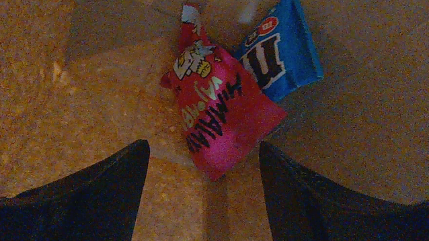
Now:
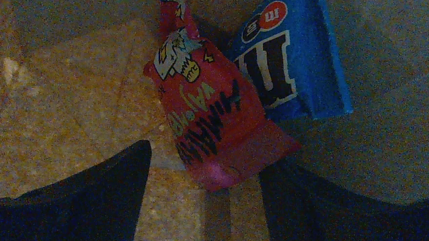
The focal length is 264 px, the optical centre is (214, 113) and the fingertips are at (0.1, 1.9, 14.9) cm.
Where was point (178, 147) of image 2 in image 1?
[188, 138]
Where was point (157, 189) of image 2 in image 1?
[167, 177]
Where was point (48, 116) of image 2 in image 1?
[81, 110]
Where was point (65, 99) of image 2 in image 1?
[95, 99]
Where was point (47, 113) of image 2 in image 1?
[80, 108]
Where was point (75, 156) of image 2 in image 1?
[102, 144]
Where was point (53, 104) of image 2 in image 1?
[86, 101]
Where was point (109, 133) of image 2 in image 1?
[129, 129]
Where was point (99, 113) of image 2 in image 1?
[122, 112]
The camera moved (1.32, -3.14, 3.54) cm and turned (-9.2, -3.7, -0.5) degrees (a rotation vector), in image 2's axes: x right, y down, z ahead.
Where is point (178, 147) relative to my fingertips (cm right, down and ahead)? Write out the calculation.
In image 1: (188, 138)
Lens distortion: small
Corrected for the turn = (188, 138) rotated by (9.2, 3.7, 0.5) degrees = (205, 95)
Disparity in y = 95 - 147 = -52 px
Pixels from centre = 95 - 113 = -18 px
Depth = (focal length · move down - pixels from centre · move ahead) / disparity = (264 · (-3.14) - (-18) · 3.54) / (-52) = (-828.96 - (-63.72)) / (-52) = -765.24 / (-52) = 14.7 cm
Right of the camera = (x - centre x) · depth / focal length = (178 - 214) · 14.7 / 264 = -2.0 cm
Down from the camera = (y - centre y) · depth / focal length = (147 - 113) · 14.7 / 264 = 1.9 cm
Offset = (right, down, depth) - fingertips = (-2.0, 1.9, 14.7) - (0.1, 1.9, 14.9) = (-2.1, 0.0, -0.2) cm
Between the fingers? maybe
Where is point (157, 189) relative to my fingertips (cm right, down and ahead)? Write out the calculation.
In image 1: (167, 177)
Lens distortion: small
Corrected for the turn = (167, 177) rotated by (9.2, 3.7, 0.5) degrees = (185, 133)
Disparity in y = 133 - 189 = -56 px
Pixels from centre = 133 - 113 = 20 px
Depth = (focal length · move down - pixels from centre · move ahead) / disparity = (264 · (-3.14) - 20 · 3.54) / (-56) = (-828.96 - 70.8) / (-56) = -899.76 / (-56) = 16.1 cm
Right of the camera = (x - centre x) · depth / focal length = (157 - 214) · 16.1 / 264 = -3.5 cm
Down from the camera = (y - centre y) · depth / focal length = (189 - 113) · 16.1 / 264 = 4.6 cm
Offset = (right, down, depth) - fingertips = (-3.5, 4.6, 16.1) - (0.1, 1.9, 14.9) = (-3.6, 2.7, 1.2) cm
Between the fingers? no
